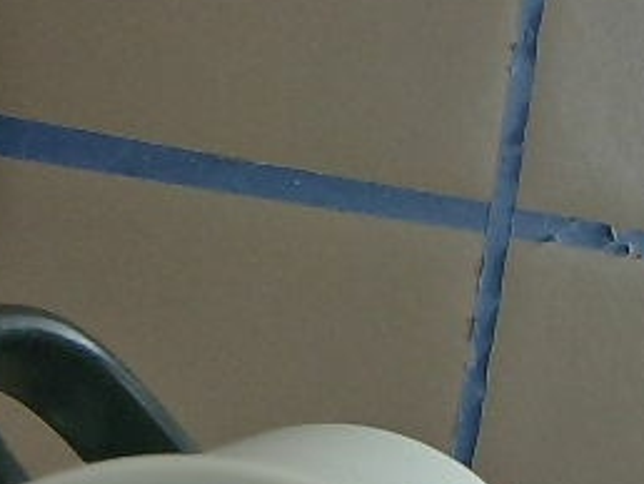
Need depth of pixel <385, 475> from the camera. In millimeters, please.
171 mm or so.
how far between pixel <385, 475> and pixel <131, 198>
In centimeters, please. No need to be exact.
Roughly 16 cm in a straight line.
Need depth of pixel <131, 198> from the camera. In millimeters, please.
309 mm or so.
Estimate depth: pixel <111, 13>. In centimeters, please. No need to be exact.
30 cm from the camera.
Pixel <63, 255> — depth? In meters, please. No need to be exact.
It's 0.30 m away.
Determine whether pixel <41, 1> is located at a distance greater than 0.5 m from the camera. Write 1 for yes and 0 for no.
0
